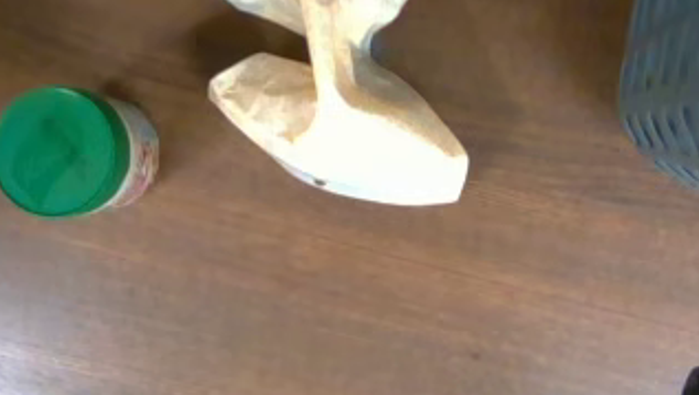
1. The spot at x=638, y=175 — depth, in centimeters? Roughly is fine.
42cm
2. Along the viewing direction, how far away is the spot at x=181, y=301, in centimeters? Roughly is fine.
43cm
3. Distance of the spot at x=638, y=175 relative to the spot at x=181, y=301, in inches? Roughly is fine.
11in
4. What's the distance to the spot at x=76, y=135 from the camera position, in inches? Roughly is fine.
14in
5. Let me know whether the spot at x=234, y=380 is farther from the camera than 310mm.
yes
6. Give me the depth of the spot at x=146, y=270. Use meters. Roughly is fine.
0.43m
